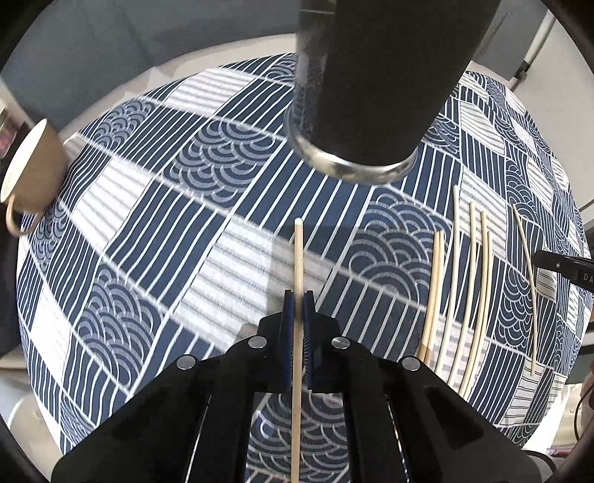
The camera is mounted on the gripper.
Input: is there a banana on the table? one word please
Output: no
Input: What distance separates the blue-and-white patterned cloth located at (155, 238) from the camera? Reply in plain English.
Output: The distance between the lens and the blue-and-white patterned cloth located at (155, 238) is 13.5 centimeters.
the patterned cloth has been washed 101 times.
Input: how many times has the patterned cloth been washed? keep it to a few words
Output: 101 times
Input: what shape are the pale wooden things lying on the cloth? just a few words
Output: long, thin and straight
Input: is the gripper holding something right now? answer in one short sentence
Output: yes, it's holding a thin wooden stick.
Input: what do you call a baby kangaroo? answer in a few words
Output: a joey
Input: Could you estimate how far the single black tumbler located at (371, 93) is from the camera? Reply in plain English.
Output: Looking through the camera, the single black tumbler located at (371, 93) is about 9.3 centimeters away.
